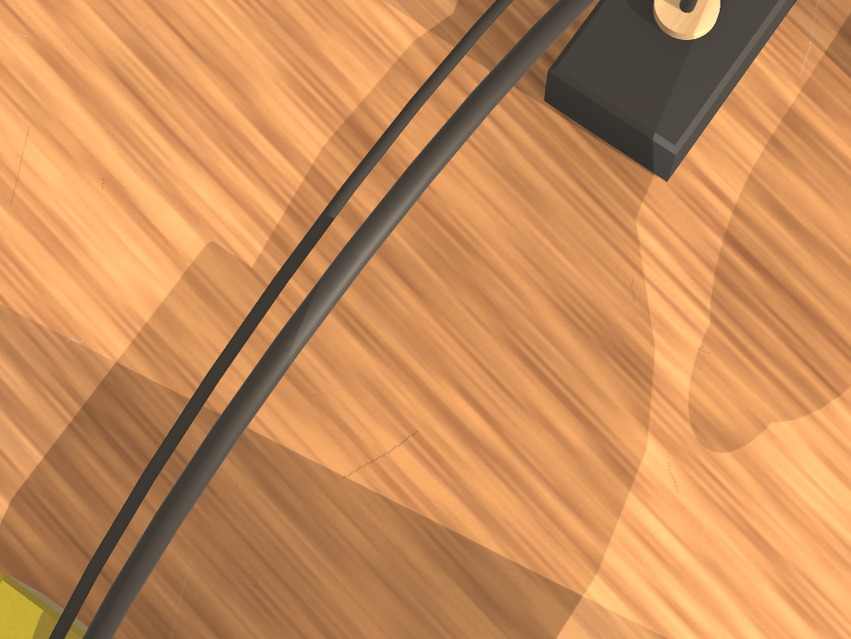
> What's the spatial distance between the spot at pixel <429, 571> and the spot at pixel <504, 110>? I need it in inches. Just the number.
6.5
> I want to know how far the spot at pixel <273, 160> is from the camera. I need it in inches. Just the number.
27.8
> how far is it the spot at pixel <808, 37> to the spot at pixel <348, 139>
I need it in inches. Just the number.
6.6
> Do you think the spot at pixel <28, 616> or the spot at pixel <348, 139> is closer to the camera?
spot at pixel <28, 616>
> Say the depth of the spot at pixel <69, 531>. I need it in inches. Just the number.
26.6
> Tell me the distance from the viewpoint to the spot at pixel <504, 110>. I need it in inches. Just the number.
28.0
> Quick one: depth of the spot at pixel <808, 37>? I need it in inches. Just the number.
28.1
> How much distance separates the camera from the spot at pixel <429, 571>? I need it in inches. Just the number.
26.4
